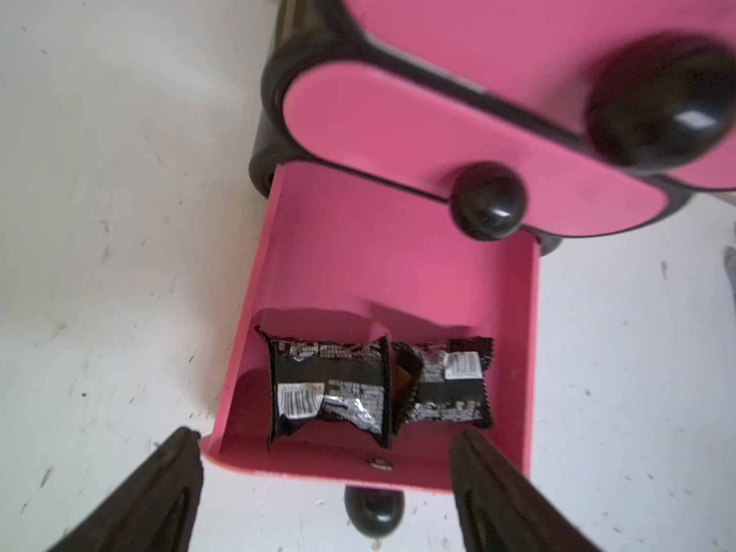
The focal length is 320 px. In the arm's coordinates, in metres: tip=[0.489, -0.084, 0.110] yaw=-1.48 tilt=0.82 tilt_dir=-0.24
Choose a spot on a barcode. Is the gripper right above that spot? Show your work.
Barcode: at (299, 396)
Going straight down, the gripper lands at: (285, 415)
Gap right in the picture ≈ 0.007 m
Gap up in the picture ≈ 0.007 m
Picture right, in the arm's axes = (cos(yaw), sin(yaw)) = (cos(-1.48), sin(-1.48)) = (0.091, -0.996)
Picture up, in the arm's axes = (-sin(yaw), cos(yaw)) = (0.996, 0.091)
Move = gap right × picture right + gap up × picture up = 0.007 × (0.091, -0.996) + 0.007 × (0.996, 0.091) = (0.008, -0.006) m
New position = tip + move = (0.489, -0.084) + (0.008, -0.006) = (0.497, -0.090) m
Distance to move = √(0.008² + (-0.006)²) = 0.010 m
Lined up (within 0.02 m)? 0.010 < 0.02, so yes
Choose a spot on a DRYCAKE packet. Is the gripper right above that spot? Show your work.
DRYCAKE packet: at (331, 379)
Going straight down, the gripper lands at: (285, 415)
Gap right in the picture ≈ 0.021 m
Gap up in the picture ≈ 0.014 m
Picture right, in the arm's axes = (cos(yaw), sin(yaw)) = (cos(-1.48), sin(-1.48)) = (0.091, -0.996)
Picture up, in the arm's axes = (-sin(yaw), cos(yaw)) = (0.996, 0.091)
Move = gap right × picture right + gap up × picture up = 0.021 × (0.091, -0.996) + 0.014 × (0.996, 0.091) = (0.016, -0.020) m
New position = tip + move = (0.489, -0.084) + (0.016, -0.020) = (0.505, -0.104) m
Distance to move = √(0.016² + (-0.020)²) = 0.026 m
Lined up (within 0.02 m)? 0.026 ≥ 0.02, so no
